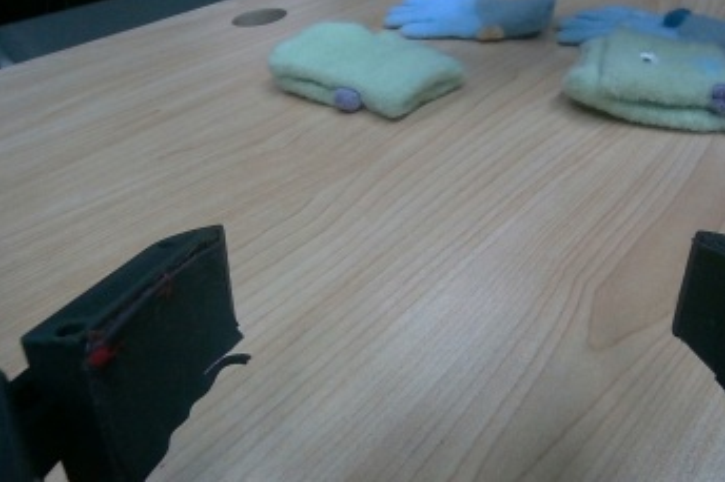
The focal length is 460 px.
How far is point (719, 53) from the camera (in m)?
0.234
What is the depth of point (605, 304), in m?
0.153
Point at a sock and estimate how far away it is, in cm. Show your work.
Location: (468, 15)
Edge pixels: (386, 16), (551, 16)
Size in the image = 551 - 386 = 165 px
Real size ~ 12.7 cm
Distance from the camera = focal length * real size / size in the image = 460 * 12.7 / 165 = 35.4 cm
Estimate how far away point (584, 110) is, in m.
0.247
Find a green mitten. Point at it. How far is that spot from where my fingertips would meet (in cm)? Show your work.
Where the fingertips would meet: at (449, 260), depth ~ 11.4 cm
Green mitten: at (350, 66), depth ~ 26.7 cm
Ahead = object depth - fingertip depth = 26.7 - 11.4 = 15.3 cm
Right of the fingertips ~ -4.5 cm
Down from the fingertips ~ -10.3 cm
Total distance = sqrt(ahead**2 + right**2 + down**2) = sqrt(15.3**2 + (-4.5)**2 + (-10.3)**2) = 19.0 cm
